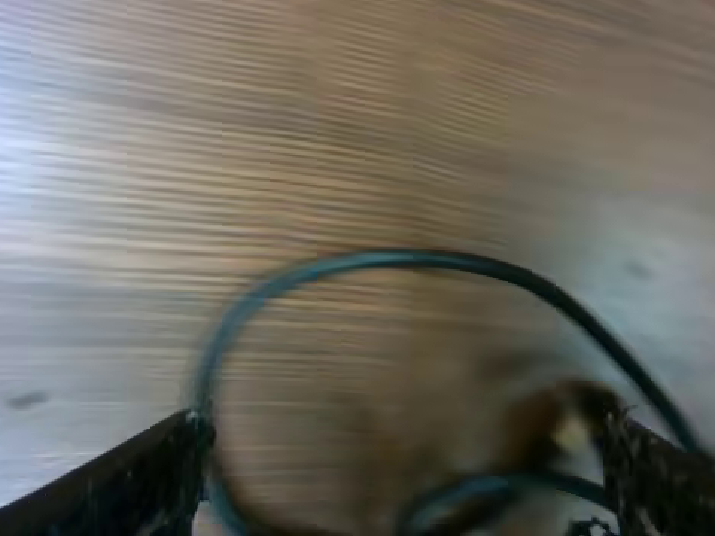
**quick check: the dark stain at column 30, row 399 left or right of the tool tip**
Left

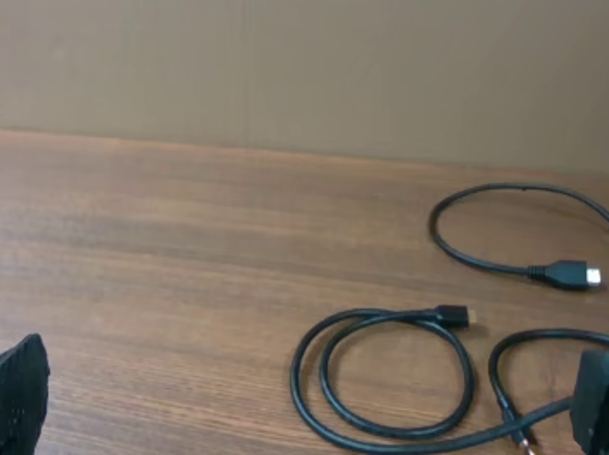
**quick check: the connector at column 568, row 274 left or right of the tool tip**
Right

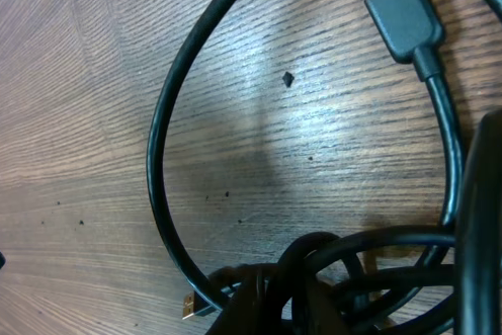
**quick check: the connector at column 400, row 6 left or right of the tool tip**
Right

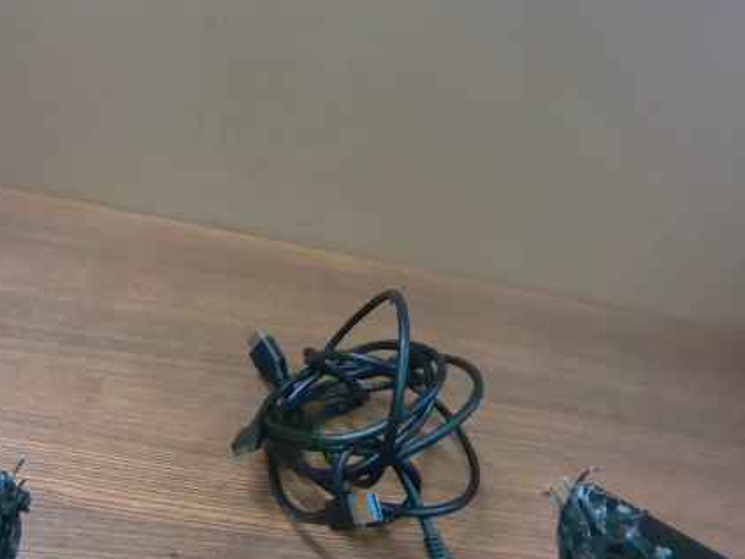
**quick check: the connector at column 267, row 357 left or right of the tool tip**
Left

